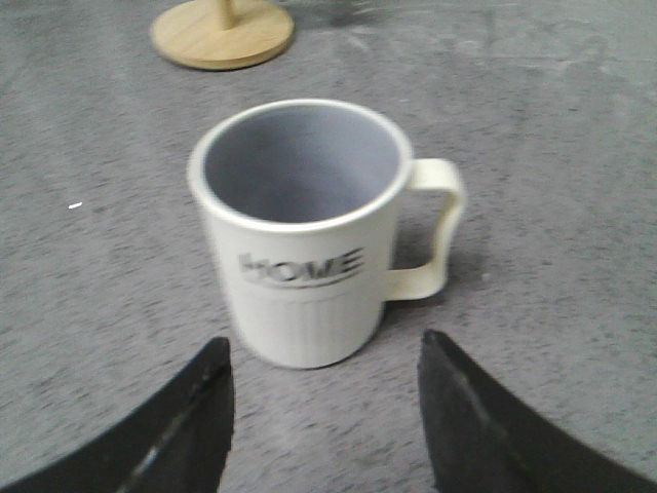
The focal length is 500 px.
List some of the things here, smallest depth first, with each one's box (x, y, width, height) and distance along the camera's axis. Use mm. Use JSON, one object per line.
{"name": "white mug", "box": [188, 99, 278, 270], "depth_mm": 244}
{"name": "round wooden stand", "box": [151, 0, 143, 70], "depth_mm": 460}

